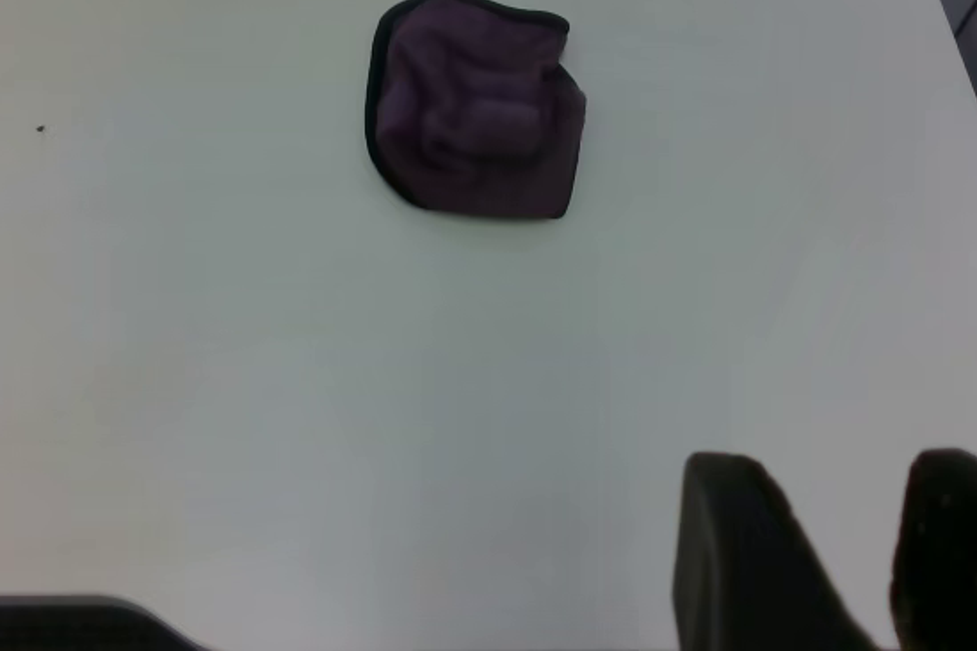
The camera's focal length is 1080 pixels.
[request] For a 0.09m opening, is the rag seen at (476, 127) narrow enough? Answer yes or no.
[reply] no
